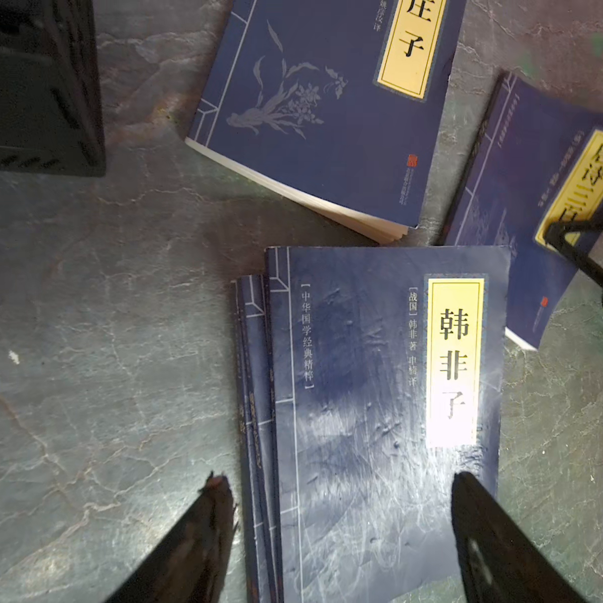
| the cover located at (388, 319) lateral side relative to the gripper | Right |
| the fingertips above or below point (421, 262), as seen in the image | Below |
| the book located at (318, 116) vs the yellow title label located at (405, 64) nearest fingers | The book |
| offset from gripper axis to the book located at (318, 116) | 1.4 centimeters left; 8.8 centimeters up |
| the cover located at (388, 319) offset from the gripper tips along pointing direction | 9.3 centimeters |
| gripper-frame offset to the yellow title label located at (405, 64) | 3.9 centimeters right; 11.5 centimeters up; 18.8 centimeters forward |
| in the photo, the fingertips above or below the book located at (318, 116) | Below |
